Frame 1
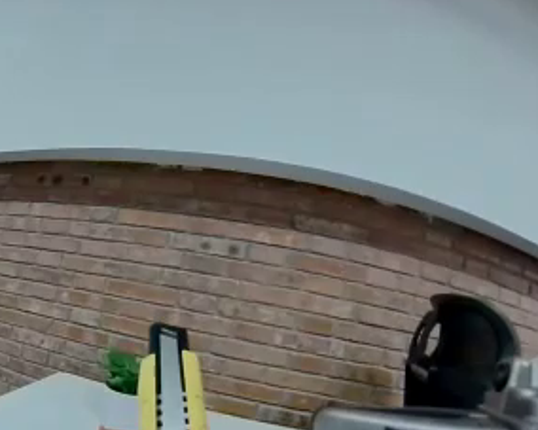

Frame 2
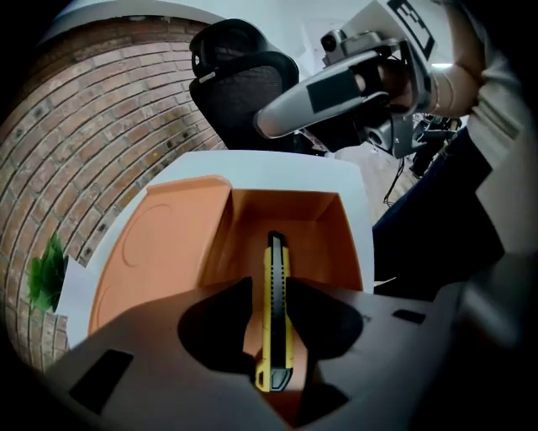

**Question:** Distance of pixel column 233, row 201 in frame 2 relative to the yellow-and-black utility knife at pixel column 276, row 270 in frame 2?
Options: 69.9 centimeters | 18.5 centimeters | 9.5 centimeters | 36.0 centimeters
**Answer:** 9.5 centimeters

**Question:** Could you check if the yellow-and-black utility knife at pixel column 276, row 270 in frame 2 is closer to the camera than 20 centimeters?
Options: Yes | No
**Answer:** Yes

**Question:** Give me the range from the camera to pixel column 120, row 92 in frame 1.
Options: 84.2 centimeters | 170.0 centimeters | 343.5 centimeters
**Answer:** 84.2 centimeters

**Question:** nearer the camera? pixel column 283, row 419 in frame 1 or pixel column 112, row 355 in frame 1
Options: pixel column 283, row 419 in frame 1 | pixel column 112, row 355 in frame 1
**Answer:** pixel column 112, row 355 in frame 1

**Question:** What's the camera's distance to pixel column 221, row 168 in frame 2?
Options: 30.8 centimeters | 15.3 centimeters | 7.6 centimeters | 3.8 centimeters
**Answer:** 30.8 centimeters

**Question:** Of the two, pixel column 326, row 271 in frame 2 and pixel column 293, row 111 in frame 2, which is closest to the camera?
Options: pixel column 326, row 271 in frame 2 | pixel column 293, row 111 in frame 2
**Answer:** pixel column 293, row 111 in frame 2

